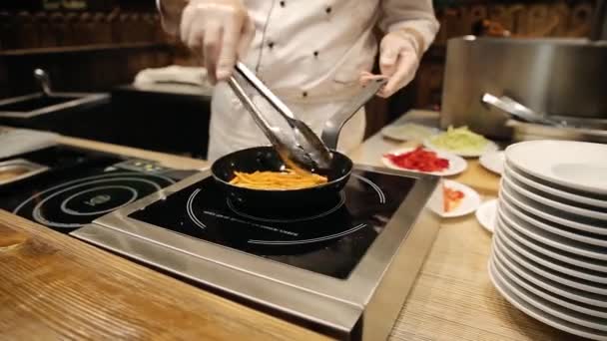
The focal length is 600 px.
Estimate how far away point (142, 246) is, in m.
0.833
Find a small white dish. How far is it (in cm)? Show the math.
Pixel: (448, 171)
Opposite edges: (381, 159), (467, 166)
Apparent size = √((467 - 381)² + (166 - 159)²) = 86 px
Actual size ≈ 20.8 cm
Distance from the camera = focal length × actual size / apparent size = 600 × 20.8 / 86 = 145.1 cm
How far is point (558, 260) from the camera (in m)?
0.755
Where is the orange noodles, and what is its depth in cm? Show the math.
Pixel: (277, 179)
Opposite edges: (231, 180), (326, 180)
Apparent size = 326 - 231 = 95 px
Actual size ≈ 15.3 cm
Distance from the camera = focal length × actual size / apparent size = 600 × 15.3 / 95 = 96.6 cm
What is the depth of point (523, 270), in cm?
79.0
